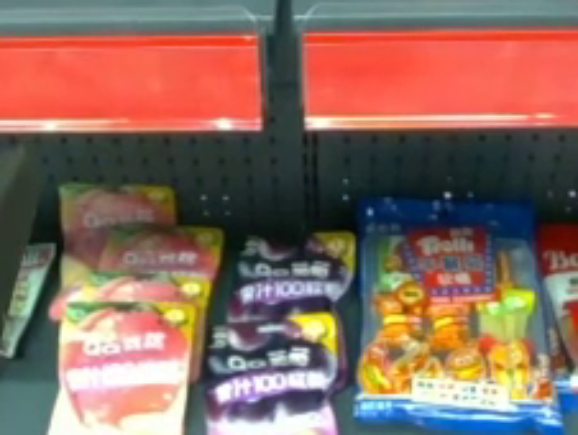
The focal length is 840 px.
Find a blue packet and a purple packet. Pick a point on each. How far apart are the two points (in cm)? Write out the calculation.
Blue packet: at (459, 369), depth ≈ 66.1 cm
Purple packet: at (269, 359), depth ≈ 69.2 cm
Gap across the image ≈ 15.0 cm
Depth gap = 69.2 − 66.1 = 3.1 cm
Distance = √(gap across the image² + depth gap²) = √(15.0² + 3.1²) = 15.3 cm
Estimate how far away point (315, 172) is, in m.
0.789
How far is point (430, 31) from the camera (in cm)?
33.9
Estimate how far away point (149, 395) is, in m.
0.658
